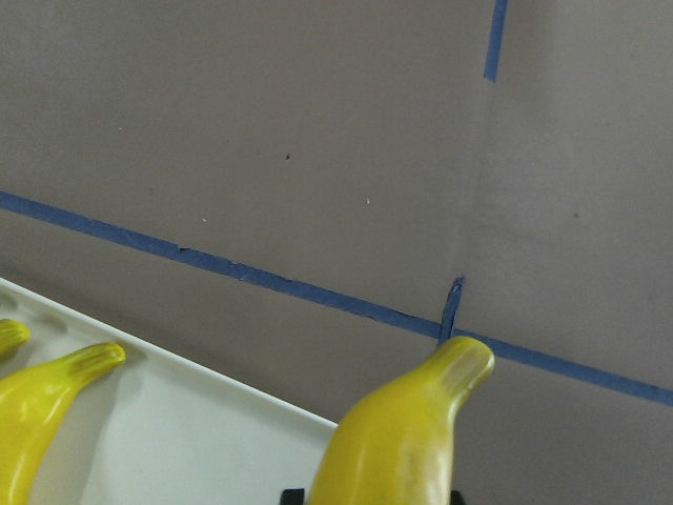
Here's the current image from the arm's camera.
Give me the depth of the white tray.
~0.249 metres
